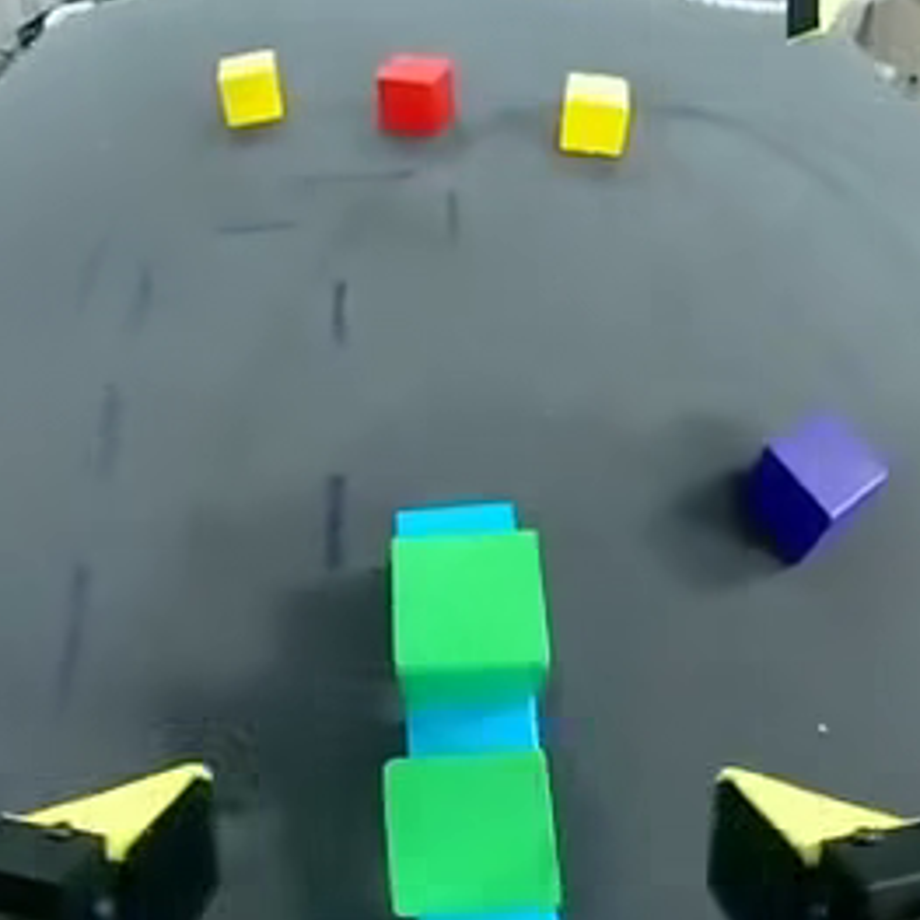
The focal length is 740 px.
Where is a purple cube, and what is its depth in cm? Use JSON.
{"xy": [813, 477], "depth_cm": 19.6}
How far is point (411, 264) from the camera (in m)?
0.28
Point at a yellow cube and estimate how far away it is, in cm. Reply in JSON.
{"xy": [592, 117], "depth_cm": 31.2}
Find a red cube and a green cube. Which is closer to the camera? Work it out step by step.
Red cube: pixel (414, 82), depth ≈ 31.3 cm
Green cube: pixel (470, 589), depth ≈ 14.7 cm
Depths: 14.7 < 31.3
Answer: green cube
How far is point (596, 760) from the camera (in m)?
0.19
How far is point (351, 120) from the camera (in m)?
0.35
